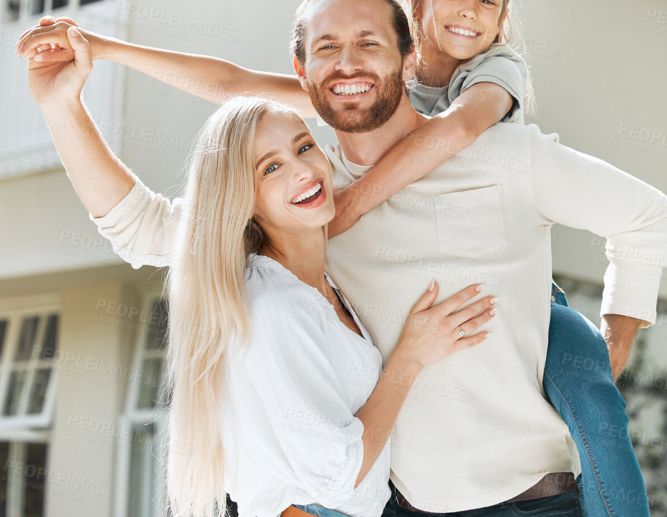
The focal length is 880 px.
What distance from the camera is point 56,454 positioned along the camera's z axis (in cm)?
619

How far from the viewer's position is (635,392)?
18.2 feet

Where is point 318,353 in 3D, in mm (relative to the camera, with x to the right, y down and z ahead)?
(-29, 188, 1762)

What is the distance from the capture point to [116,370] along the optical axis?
19.6 ft

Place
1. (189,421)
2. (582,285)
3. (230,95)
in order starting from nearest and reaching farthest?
(189,421) < (230,95) < (582,285)

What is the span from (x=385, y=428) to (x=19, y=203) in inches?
174

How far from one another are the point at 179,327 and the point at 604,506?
987 mm

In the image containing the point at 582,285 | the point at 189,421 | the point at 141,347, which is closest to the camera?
the point at 189,421

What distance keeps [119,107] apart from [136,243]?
128 inches

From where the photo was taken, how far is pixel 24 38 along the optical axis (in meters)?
1.98

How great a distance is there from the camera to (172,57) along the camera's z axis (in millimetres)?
2223

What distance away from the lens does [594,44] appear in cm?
502

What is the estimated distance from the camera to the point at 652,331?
18.2 ft

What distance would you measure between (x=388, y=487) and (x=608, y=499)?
0.48 m

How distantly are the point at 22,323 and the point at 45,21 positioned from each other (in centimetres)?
514

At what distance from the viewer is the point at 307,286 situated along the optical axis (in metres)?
1.86

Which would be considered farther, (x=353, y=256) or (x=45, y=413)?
(x=45, y=413)

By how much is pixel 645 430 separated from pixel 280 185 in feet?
14.6

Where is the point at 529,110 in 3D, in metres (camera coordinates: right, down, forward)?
(0.64, -0.48, 2.86)

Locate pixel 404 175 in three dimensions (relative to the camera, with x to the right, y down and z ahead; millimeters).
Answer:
(162, -189, 2020)

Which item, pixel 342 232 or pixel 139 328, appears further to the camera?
pixel 139 328

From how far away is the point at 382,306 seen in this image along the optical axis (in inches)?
80.9
